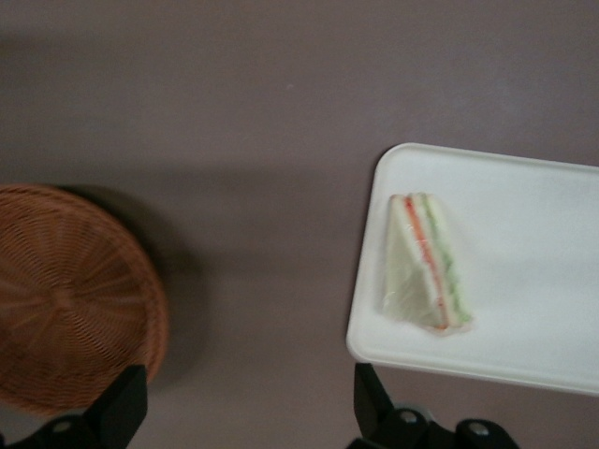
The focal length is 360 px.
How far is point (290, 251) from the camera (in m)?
0.429
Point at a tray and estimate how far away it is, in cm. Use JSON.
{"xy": [544, 207], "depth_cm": 39.6}
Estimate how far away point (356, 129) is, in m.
0.391
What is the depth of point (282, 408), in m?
0.480
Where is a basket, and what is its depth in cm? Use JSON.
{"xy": [65, 299], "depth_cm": 44.6}
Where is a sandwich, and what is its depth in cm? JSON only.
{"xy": [426, 267], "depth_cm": 40.5}
